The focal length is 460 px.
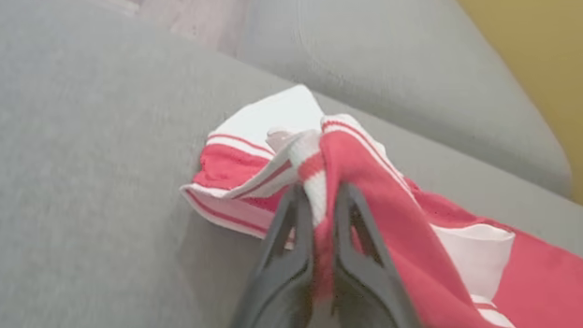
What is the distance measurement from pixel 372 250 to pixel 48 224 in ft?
0.622

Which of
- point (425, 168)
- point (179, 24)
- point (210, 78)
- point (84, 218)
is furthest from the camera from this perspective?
point (179, 24)

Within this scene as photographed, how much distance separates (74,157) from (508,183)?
0.438m

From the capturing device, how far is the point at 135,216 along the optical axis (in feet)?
0.803

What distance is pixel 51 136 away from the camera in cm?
26.0

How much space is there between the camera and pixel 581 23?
92.3 cm

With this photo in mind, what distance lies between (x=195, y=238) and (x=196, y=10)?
3.882 feet

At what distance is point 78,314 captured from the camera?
0.654 ft

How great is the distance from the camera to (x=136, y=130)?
0.960 feet

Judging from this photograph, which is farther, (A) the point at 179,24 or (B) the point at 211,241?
(A) the point at 179,24

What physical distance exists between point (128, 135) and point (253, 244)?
0.103 metres

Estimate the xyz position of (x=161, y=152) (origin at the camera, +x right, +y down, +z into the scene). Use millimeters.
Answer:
(-80, -7, 286)

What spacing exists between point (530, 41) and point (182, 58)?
97.2 cm

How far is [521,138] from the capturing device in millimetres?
705

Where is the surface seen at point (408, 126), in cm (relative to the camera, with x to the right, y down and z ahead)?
(16.6, -5.3, 64.0)

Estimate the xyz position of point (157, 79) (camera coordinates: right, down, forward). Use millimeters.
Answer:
(-99, -63, 345)

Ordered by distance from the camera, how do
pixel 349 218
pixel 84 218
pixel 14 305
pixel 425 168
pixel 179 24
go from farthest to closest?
pixel 179 24, pixel 425 168, pixel 84 218, pixel 14 305, pixel 349 218

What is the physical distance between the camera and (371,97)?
61.9cm

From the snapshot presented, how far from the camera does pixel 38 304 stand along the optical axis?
196mm

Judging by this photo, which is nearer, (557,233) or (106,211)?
(106,211)

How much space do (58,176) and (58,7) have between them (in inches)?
7.46

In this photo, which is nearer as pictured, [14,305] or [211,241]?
[14,305]

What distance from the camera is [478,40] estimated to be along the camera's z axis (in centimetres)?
97.3
